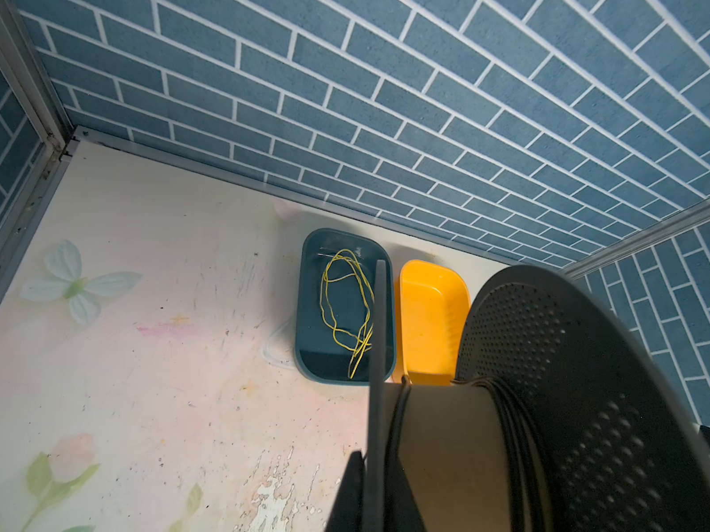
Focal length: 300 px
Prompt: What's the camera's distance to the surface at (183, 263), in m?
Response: ~0.476 m

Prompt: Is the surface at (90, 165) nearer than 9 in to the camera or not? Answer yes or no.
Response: no

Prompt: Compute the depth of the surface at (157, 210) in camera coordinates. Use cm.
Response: ~49.7 cm

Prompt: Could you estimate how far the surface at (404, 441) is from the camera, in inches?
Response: ~4.2 in

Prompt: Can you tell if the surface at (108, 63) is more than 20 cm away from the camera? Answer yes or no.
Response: yes

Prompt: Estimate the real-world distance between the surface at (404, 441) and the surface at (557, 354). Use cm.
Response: ~6.1 cm

